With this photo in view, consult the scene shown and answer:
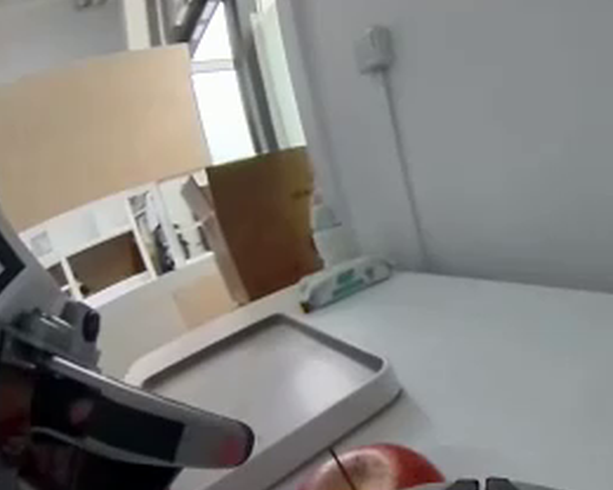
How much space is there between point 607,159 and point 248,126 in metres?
1.96

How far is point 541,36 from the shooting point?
0.44 metres

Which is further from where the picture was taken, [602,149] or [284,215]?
[284,215]

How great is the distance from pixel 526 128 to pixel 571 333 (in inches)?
14.83

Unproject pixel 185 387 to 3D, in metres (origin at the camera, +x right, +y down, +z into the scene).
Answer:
(-0.185, 0.194, 0.528)

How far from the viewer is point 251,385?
0.45 m

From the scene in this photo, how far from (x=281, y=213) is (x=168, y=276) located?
2.907 ft

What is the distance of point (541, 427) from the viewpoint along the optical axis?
18.9cm

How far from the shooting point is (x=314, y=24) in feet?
3.20

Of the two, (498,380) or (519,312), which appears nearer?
(498,380)

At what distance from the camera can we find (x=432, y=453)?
219 millimetres

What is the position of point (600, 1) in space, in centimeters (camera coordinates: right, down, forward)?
(35.2, -37.4, 34.8)

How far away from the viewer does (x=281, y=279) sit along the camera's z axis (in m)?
1.20

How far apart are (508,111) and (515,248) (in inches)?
9.79

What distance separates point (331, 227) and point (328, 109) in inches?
14.73

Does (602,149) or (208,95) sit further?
(208,95)

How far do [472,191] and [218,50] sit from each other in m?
3.11

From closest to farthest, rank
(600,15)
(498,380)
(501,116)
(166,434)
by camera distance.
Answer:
(166,434) < (498,380) < (600,15) < (501,116)

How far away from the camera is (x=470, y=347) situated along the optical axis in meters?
0.34

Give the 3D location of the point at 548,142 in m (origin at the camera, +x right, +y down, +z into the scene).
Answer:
(0.358, -0.182, 0.474)

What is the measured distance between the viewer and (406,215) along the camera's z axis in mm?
846

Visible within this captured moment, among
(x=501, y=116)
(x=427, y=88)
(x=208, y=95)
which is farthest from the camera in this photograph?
(x=208, y=95)

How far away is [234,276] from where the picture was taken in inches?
46.96
